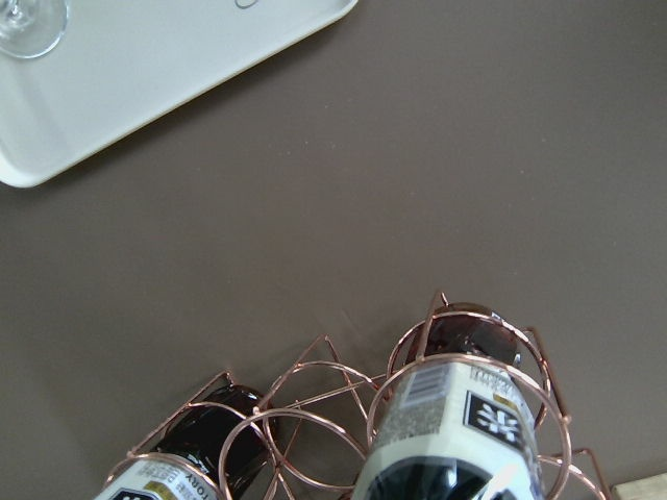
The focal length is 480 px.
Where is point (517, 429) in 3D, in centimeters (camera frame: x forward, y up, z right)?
(18.7, -7.0, 7.1)

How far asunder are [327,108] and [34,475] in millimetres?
404

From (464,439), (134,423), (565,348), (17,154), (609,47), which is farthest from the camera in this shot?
(134,423)

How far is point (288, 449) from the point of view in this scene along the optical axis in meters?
0.376

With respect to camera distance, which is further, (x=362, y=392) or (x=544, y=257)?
(x=362, y=392)

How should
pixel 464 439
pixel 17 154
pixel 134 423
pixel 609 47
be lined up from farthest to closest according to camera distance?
pixel 134 423, pixel 17 154, pixel 609 47, pixel 464 439

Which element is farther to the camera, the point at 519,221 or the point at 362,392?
the point at 362,392

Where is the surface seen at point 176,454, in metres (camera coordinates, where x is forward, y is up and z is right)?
(0.285, -0.122, -0.094)

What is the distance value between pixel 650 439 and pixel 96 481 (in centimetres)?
43.9

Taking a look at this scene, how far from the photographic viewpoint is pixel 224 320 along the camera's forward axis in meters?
0.362

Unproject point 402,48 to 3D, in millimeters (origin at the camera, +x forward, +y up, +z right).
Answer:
(304, 126, 43)

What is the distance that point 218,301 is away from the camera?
1.180 ft

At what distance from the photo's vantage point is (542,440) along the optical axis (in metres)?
0.349

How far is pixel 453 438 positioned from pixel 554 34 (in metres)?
0.247

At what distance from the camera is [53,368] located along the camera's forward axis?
39.4cm

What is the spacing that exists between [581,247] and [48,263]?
387mm

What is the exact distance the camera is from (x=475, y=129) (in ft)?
1.013

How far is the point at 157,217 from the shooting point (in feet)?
1.154

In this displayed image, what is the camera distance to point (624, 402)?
334 mm

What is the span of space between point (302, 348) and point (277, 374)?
0.030m

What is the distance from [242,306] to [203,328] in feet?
0.120

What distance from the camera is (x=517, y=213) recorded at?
0.316 meters
